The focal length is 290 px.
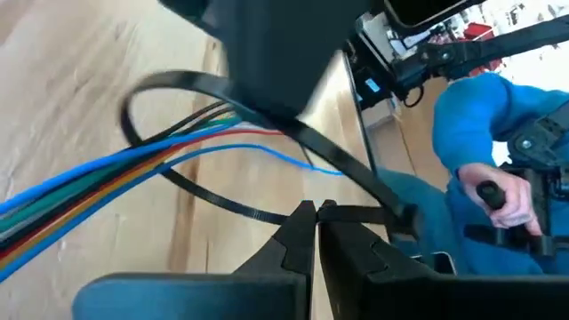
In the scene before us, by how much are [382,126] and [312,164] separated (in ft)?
8.616

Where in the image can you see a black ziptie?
(178, 80)

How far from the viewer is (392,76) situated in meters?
0.625

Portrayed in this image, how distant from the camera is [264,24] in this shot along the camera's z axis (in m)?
0.063

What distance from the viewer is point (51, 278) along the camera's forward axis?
101mm

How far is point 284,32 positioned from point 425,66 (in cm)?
64.2

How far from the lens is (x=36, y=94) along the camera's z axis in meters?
0.114

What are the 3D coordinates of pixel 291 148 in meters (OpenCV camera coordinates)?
(0.004, -0.011, 0.242)

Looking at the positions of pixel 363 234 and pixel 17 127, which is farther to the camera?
pixel 17 127

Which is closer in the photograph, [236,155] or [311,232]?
[311,232]

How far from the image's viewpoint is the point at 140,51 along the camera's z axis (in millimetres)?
159

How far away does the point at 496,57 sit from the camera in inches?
21.20

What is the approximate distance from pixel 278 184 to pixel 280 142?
3.9 cm

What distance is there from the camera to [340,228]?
8.0 cm

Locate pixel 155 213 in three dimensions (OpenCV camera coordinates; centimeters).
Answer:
(-6.3, 2.5, 13.7)

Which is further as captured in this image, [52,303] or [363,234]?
[52,303]

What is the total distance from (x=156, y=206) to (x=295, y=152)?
13.1cm

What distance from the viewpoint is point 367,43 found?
559 mm
